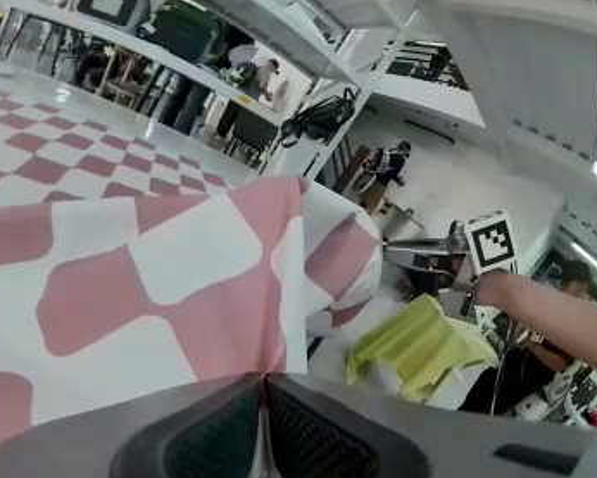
Determine whether the spot at pixel (451, 90) is positioned at a distance of less than 200 centimeters from the camera. (yes/no) no
The spot at pixel (454, 396) — depth in centimeters? Tell me briefly. 219 centimeters or so.
Estimate the camera's range to the spot at pixel (268, 31). (in centimeters) Answer in a sentence. That's 127 centimeters.
How far into the scene is the spot at pixel (144, 178), counting from the camera in centimeters? Tell me briefly. Roughly 45 centimeters from the viewpoint.
